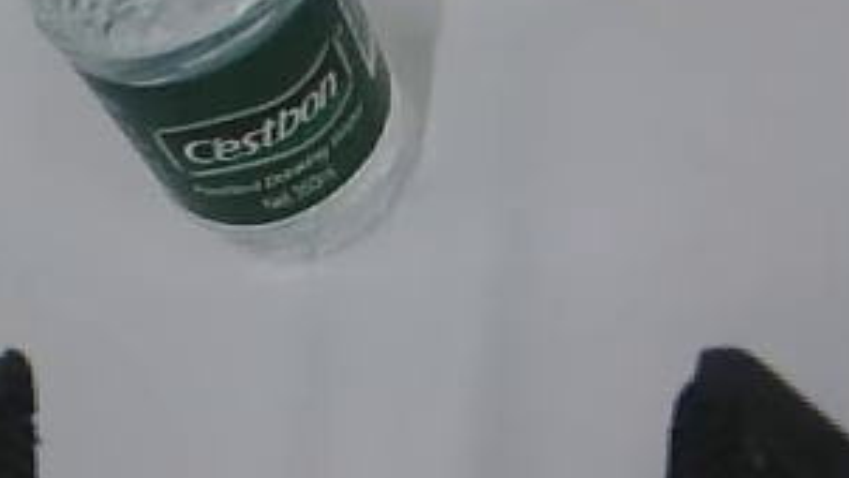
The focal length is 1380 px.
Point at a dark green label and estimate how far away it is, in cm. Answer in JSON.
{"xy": [254, 136], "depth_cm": 27.5}
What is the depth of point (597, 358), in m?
0.288
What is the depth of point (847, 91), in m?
0.306
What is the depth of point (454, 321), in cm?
30.2
